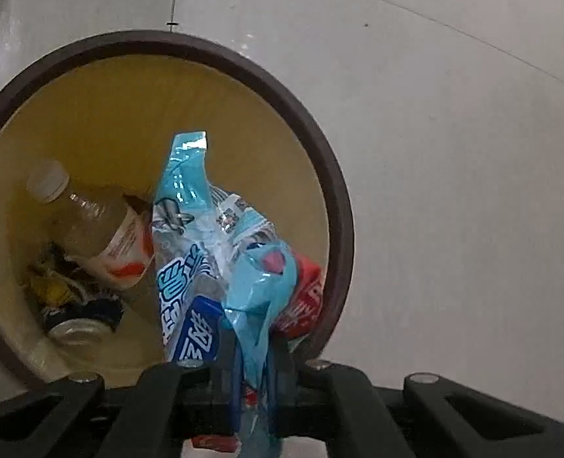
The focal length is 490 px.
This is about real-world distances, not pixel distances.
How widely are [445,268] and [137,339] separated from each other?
1.476ft

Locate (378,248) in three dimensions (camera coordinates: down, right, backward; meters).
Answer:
(0.026, 0.129, -0.646)

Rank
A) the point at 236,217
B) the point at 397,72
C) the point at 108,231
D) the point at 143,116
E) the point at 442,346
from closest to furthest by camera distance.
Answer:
the point at 236,217 < the point at 143,116 < the point at 108,231 < the point at 442,346 < the point at 397,72

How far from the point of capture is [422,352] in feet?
2.111

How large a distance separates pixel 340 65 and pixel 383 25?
145mm

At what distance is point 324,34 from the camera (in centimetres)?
69.1

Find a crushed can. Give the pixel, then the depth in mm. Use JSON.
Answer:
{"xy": [76, 321], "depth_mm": 421}

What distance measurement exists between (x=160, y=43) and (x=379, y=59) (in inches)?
20.60

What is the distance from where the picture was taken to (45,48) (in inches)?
19.75

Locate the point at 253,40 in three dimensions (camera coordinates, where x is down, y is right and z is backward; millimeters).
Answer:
(-256, -37, -633)

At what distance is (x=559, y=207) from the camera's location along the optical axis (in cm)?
87.1

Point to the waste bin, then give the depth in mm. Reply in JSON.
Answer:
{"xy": [325, 170], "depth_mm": 320}

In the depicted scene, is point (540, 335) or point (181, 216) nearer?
point (181, 216)

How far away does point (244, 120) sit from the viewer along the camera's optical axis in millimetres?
337

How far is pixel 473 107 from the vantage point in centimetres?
80.9

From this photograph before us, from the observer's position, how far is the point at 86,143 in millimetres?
329

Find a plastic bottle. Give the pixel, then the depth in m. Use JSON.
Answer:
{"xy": [99, 226], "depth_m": 0.362}

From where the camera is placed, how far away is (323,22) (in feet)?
2.285

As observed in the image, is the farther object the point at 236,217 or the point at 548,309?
the point at 548,309

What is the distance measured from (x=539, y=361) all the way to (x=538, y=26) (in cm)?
79.9
